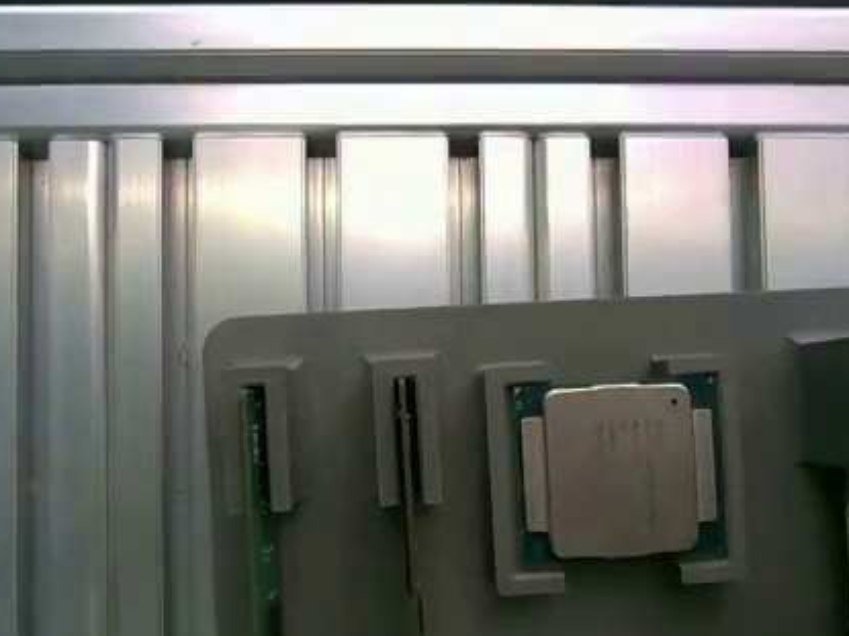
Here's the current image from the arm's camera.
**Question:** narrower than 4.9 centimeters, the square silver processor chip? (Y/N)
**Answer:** Y

